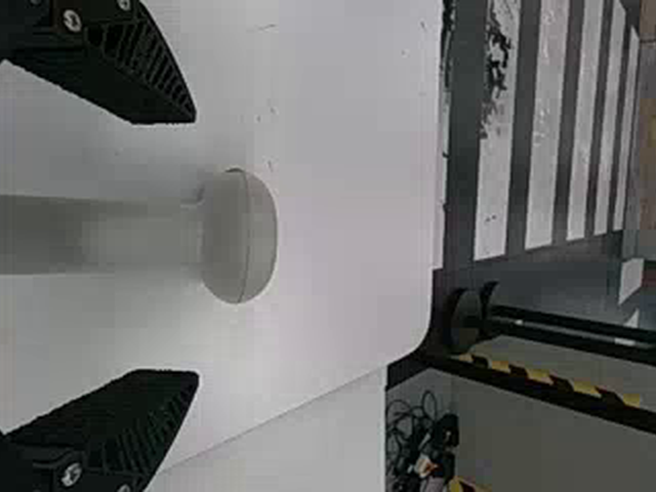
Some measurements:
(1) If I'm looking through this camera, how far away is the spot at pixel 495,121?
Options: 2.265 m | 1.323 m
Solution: 2.265 m
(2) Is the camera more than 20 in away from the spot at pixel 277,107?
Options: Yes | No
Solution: No
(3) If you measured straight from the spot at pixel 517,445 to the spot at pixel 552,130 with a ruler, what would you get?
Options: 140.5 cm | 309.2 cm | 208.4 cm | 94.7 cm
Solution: 208.4 cm
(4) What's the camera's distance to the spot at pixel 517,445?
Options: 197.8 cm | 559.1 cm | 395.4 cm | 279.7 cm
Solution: 197.8 cm
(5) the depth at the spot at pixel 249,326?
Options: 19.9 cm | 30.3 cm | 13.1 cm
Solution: 30.3 cm
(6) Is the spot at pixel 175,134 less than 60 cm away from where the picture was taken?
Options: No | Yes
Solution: Yes
